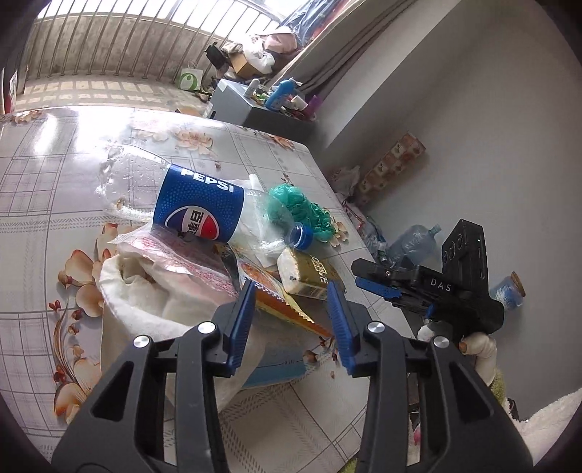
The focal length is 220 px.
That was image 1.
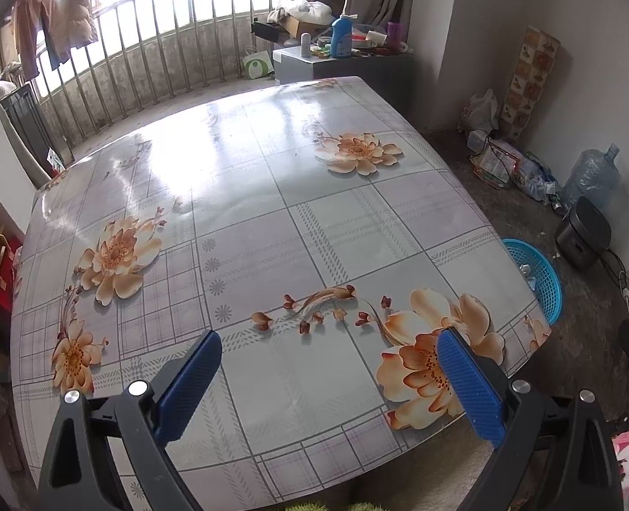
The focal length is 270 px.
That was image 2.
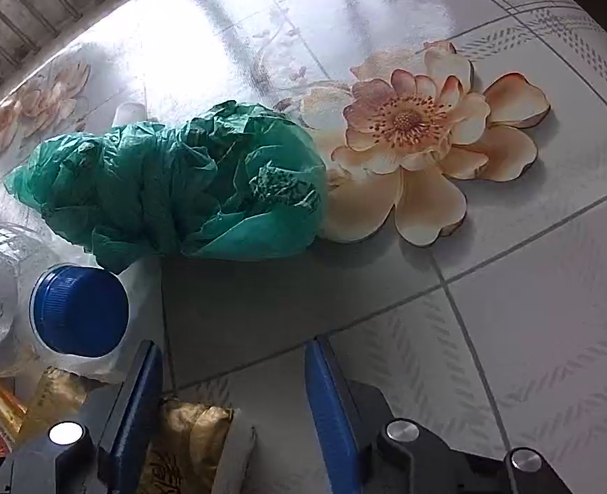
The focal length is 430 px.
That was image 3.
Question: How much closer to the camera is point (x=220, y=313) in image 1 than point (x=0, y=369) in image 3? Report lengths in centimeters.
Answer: 3.4 cm

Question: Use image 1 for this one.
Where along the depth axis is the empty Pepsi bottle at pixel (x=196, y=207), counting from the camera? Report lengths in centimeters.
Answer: 17.7 cm

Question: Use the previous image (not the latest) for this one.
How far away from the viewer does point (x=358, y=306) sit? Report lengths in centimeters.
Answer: 20.7 cm

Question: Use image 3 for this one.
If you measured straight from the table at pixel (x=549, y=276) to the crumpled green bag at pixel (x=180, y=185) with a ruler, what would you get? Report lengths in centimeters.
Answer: 11.8 cm

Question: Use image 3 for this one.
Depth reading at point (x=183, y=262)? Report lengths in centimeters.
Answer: 16.3 cm

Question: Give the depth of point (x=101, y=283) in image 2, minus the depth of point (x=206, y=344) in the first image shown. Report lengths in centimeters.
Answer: 15.1 cm

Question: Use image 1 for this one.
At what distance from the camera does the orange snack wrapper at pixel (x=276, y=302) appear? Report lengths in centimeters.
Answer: 15.3 cm

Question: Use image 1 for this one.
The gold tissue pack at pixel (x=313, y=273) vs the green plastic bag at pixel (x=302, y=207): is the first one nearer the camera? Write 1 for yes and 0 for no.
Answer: 1

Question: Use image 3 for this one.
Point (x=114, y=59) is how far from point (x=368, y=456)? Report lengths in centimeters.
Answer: 30.2 cm

